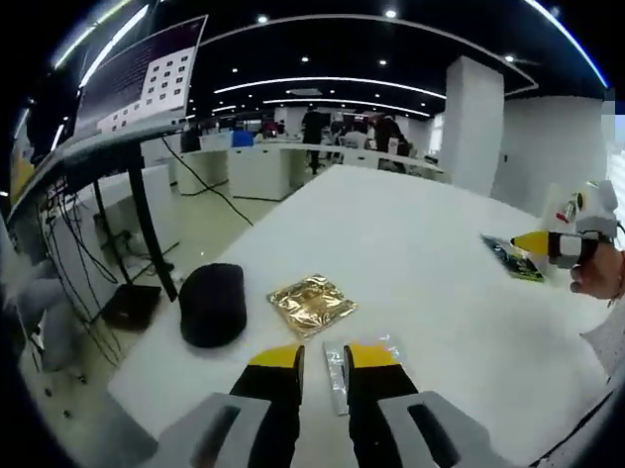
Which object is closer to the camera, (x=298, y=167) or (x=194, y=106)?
(x=298, y=167)

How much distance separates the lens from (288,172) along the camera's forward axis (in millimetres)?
2753

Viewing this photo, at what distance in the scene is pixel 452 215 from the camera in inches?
17.72

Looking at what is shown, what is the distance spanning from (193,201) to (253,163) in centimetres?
107.5

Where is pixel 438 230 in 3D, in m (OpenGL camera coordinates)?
(0.242, 0.011, -0.352)

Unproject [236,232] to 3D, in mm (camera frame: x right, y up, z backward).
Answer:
(-718, 25, -1883)

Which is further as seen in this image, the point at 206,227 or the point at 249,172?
the point at 249,172

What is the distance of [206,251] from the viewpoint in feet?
5.118

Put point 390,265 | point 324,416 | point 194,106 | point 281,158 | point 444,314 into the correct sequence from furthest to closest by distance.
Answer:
point 194,106
point 281,158
point 390,265
point 444,314
point 324,416

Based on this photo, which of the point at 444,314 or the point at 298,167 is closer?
the point at 444,314

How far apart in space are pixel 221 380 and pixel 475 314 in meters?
0.239

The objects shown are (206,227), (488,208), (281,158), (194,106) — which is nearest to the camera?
(488,208)

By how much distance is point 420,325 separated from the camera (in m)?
0.152

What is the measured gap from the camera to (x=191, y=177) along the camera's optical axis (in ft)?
9.257

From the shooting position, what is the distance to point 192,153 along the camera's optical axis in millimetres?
2636

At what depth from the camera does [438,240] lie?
30.8 cm

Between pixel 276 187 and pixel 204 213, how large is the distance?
95.9 centimetres

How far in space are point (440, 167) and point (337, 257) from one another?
3.060m

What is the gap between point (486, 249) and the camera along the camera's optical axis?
0.974ft

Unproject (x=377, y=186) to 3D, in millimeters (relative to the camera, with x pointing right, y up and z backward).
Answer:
(203, 151, -624)

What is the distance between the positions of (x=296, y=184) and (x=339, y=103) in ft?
9.621

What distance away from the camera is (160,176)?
1369 mm

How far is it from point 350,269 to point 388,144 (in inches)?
124.46
